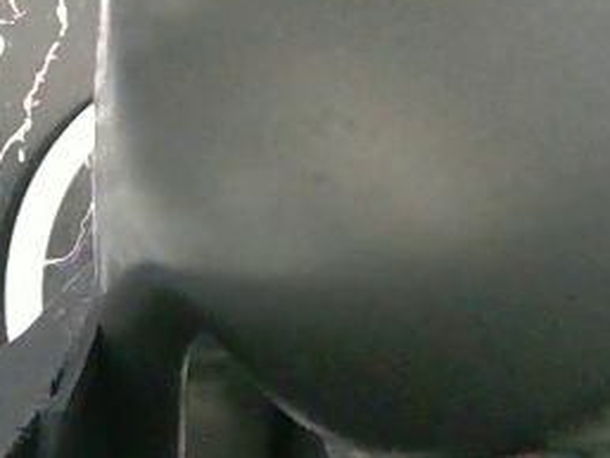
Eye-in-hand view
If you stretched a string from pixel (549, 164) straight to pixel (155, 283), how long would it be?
Around 4.1 cm, point to point.

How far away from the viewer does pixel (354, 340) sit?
Approximately 6.6 cm.

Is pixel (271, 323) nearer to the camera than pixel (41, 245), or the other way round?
Closer: pixel (271, 323)

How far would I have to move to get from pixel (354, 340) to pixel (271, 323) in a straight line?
Approximately 0.8 cm.

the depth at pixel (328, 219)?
Maybe 6.4 cm.

